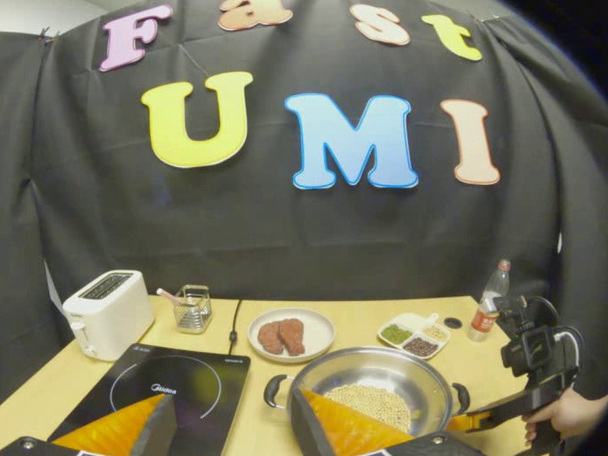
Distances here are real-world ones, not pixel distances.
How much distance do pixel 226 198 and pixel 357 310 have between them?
1.810 feet

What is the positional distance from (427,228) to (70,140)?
128.8 centimetres

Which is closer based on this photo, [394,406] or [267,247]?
[394,406]

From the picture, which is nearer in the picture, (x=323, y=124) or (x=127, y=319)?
(x=127, y=319)

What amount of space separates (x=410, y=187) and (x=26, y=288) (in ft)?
4.621

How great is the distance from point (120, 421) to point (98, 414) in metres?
0.397

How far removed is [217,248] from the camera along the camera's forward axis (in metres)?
0.857

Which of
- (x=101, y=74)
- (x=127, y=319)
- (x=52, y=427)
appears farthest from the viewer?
(x=101, y=74)

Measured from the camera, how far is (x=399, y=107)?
780 millimetres

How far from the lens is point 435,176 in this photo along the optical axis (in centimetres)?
84.4

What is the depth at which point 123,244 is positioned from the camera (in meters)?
0.819

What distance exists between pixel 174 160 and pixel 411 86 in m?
0.810

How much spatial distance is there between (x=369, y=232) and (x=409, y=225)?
0.464 ft

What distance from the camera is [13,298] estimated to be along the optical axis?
0.552m

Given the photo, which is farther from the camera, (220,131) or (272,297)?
(272,297)

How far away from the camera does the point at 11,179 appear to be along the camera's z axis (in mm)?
590

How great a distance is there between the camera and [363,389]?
462 mm

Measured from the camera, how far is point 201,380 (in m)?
0.420

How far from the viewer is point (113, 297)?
509 millimetres

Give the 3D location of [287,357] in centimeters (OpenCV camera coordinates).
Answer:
(-2.4, 31.5, 54.6)

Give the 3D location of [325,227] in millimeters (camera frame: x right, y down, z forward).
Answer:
(66, -2, 868)

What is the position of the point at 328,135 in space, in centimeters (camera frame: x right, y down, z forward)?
(8.5, -31.1, 79.4)

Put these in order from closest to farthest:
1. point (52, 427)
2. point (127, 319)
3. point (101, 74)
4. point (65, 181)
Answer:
point (52, 427), point (127, 319), point (101, 74), point (65, 181)
